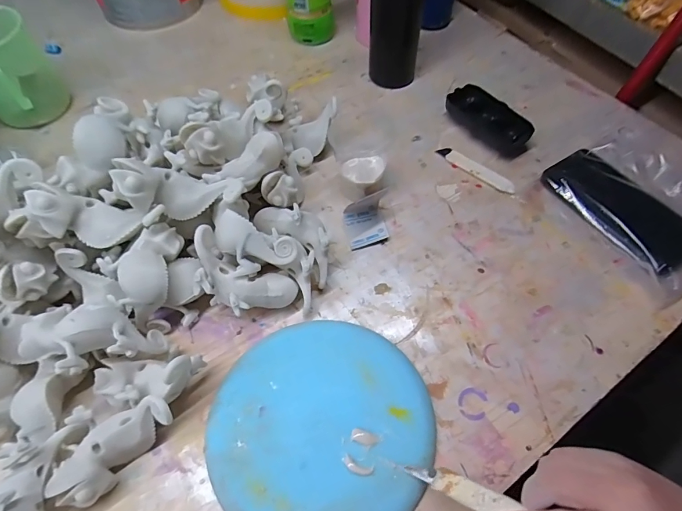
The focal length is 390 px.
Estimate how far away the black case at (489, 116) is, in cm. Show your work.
Edge pixels: (446, 96), (526, 147)
True span ≈ 11.9 cm
Span in the image = √((526 - 446)² + (147 - 96)²) = 95 px
Depth = focal length · true span / span in the image = 390 · 11.9 / 95 = 48.9 cm
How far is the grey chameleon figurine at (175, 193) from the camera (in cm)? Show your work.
Edge pixels: (113, 161), (243, 187)
True span ≈ 11.5 cm
Span in the image = √((243 - 113)² + (187 - 161)²) = 133 px
Depth = focal length · true span / span in the image = 390 · 11.5 / 133 = 33.7 cm
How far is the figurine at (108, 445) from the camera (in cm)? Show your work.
Edge pixels: (160, 396), (56, 506)
True span ≈ 11.5 cm
Span in the image = √((160 - 56)² + (506 - 396)²) = 151 px
Depth = focal length · true span / span in the image = 390 · 11.5 / 151 = 29.7 cm
